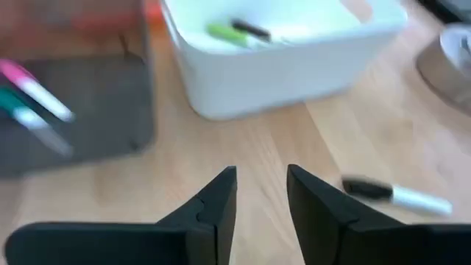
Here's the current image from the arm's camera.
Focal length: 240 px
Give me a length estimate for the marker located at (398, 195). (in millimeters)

Looks like 89 millimeters.

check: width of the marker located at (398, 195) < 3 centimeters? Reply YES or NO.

YES.

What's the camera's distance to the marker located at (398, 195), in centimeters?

That's 18.9 centimeters.

